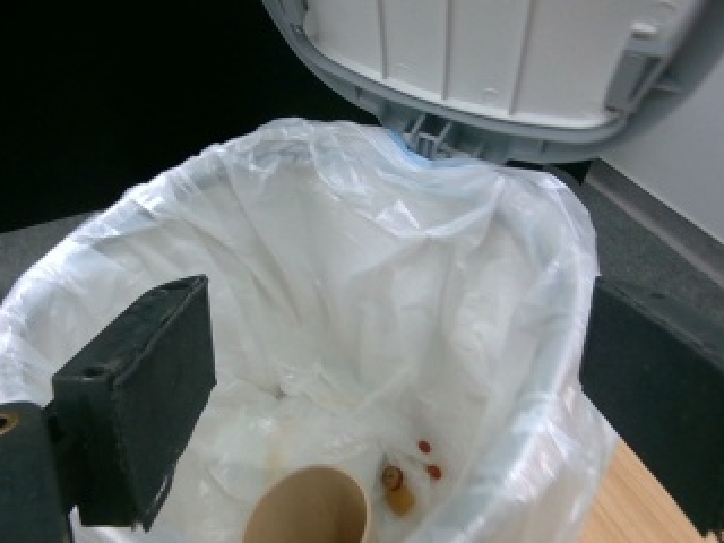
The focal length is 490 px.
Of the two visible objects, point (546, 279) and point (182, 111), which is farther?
point (182, 111)

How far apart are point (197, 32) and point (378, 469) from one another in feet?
3.353

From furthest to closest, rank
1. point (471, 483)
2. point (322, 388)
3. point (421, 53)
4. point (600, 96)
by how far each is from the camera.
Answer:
point (322, 388) > point (421, 53) > point (600, 96) > point (471, 483)

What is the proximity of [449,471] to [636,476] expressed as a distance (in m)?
0.156

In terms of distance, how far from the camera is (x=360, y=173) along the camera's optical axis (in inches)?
9.94

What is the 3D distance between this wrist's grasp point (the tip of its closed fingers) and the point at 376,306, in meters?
0.183

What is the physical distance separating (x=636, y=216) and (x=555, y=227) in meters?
1.594

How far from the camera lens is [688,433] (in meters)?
0.072

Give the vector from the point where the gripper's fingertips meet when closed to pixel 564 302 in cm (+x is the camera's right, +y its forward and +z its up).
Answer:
(6.7, 6.8, -0.5)

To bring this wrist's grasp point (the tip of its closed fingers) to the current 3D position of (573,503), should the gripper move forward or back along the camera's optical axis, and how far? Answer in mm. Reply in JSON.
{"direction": "forward", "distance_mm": 47}

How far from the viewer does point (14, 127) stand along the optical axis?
1.056m

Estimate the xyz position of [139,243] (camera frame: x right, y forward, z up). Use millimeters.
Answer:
(-98, 214, 12)

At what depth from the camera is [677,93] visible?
0.167m

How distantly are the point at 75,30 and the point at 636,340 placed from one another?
1182mm

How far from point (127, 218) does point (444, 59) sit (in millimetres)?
153

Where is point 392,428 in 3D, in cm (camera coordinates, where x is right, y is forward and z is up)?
(2.2, 36.1, -11.6)

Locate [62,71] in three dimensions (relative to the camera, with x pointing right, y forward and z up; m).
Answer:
(-0.626, 1.009, 0.419)

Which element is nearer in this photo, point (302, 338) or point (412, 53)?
point (412, 53)

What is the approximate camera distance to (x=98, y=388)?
62 mm

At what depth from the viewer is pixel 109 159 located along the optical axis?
1182mm

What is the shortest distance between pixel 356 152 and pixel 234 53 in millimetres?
998

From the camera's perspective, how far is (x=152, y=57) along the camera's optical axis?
105.2 centimetres

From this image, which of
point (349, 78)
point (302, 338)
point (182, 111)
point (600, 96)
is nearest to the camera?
point (600, 96)

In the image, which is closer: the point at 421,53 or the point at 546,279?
the point at 546,279

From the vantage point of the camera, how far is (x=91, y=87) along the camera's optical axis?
1.053 meters

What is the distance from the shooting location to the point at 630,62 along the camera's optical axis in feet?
0.534

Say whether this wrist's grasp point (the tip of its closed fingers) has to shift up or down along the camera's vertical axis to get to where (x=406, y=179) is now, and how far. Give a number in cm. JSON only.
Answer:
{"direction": "up", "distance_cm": 5.1}
